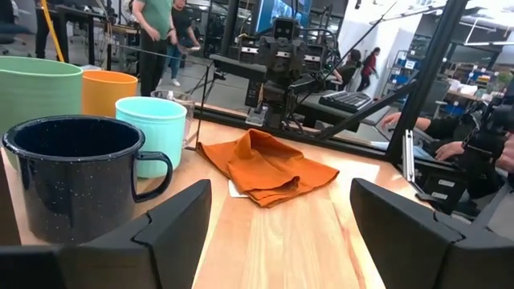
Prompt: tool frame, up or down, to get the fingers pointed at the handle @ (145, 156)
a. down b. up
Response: a.

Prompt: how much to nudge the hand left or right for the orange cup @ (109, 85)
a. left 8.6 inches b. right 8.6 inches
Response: a.

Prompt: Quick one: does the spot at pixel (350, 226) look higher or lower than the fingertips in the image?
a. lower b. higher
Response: a.

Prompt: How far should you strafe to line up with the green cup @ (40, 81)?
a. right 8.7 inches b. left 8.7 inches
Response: b.

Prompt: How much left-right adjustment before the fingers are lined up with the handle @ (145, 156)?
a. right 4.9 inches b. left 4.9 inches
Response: b.

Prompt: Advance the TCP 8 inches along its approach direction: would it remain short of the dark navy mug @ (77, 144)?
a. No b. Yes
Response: a.

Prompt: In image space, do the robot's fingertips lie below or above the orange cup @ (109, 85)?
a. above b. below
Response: b.

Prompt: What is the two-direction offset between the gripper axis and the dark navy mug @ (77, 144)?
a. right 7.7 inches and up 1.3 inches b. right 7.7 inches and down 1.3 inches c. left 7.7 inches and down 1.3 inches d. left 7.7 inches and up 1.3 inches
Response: c.

